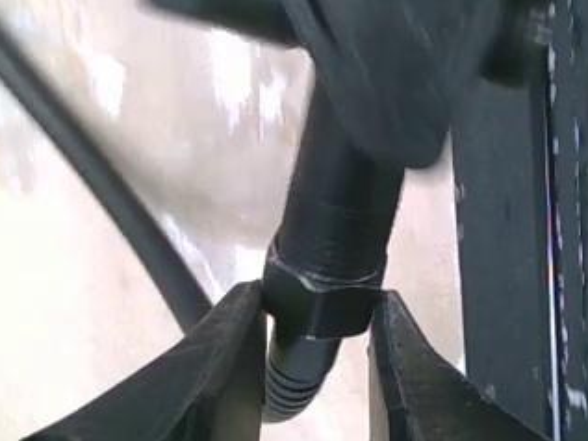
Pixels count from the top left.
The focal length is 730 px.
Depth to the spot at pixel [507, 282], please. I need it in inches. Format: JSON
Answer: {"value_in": 12.0}
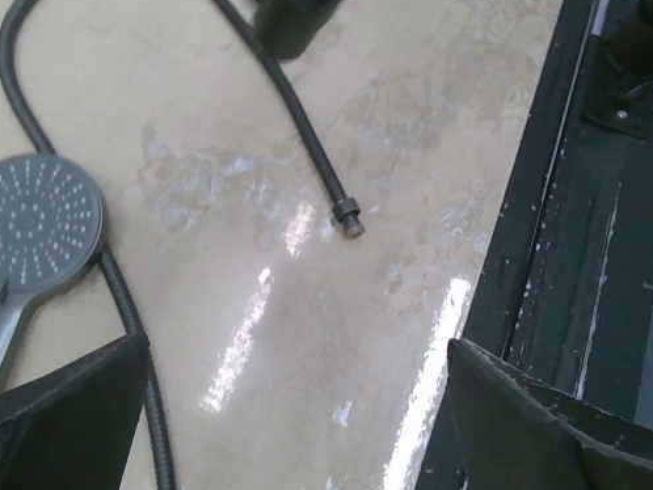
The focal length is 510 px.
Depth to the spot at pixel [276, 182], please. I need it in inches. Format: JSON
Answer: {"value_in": 18.5}
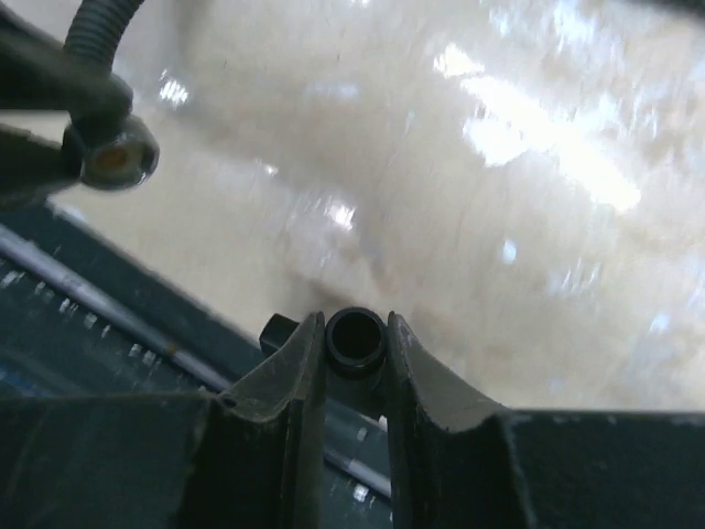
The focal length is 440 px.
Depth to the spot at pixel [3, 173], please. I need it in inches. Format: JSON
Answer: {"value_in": 4.1}
